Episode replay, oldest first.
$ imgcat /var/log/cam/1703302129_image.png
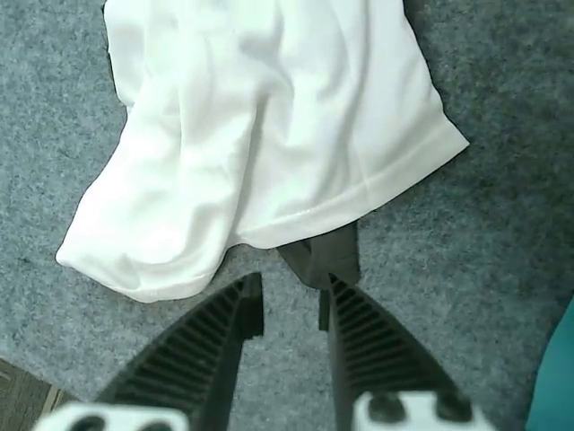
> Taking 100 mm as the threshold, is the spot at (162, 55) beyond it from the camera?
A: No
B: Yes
B
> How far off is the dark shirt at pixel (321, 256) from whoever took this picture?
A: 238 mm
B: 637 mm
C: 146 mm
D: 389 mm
A
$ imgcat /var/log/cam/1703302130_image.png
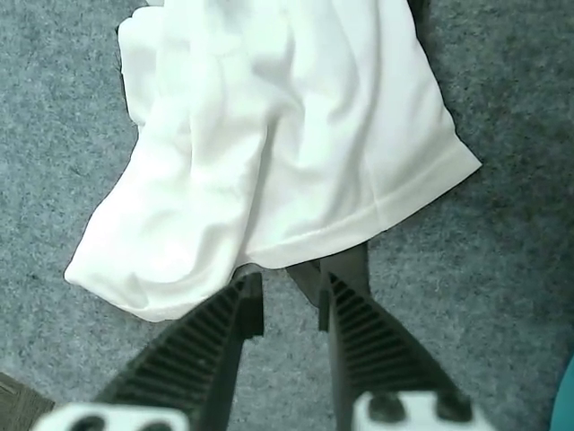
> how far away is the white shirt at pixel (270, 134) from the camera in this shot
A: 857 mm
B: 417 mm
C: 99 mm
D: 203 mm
D
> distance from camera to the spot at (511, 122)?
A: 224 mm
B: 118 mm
A
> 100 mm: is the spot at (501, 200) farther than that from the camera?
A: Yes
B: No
A
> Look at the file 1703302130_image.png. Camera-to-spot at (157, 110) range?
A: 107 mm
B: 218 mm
B
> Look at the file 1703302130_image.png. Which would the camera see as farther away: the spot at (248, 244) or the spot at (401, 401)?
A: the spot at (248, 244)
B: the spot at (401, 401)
A
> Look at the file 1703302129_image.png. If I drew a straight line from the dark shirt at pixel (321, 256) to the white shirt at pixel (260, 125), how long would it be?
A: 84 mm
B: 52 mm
A
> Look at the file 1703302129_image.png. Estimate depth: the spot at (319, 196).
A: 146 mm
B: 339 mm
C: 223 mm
C
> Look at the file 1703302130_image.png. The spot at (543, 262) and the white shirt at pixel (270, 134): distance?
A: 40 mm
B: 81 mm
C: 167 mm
C
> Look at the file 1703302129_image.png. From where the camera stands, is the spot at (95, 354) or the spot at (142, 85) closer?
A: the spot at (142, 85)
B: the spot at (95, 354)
A
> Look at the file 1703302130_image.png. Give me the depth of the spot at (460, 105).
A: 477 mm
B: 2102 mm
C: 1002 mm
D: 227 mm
D
